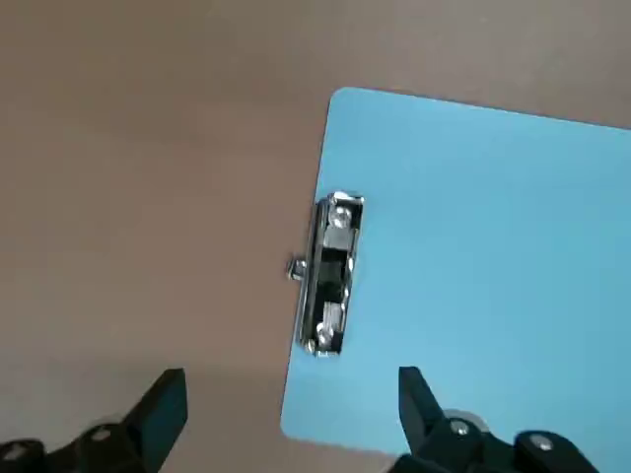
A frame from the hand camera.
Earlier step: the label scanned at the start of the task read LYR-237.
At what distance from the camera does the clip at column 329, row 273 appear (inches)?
That's 8.8 in.
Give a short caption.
Blue clipboard on a brown surface
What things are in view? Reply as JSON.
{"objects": ["light blue clipboard", "metal clip", "black gripper fingers", "brown surface"]}
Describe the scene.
A light blue clipboard with a shiny metal clip lies at a slight angle on a plain brown surface. Two black gripper fingers reach in from the bottom edge of the view. The clipboard has no paper on it.
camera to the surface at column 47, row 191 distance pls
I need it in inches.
The camera is 9.0 in from the surface at column 47, row 191.
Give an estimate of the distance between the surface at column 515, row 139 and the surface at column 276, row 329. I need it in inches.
That's roughly 7.1 in.
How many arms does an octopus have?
Eight
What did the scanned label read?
LYR-237
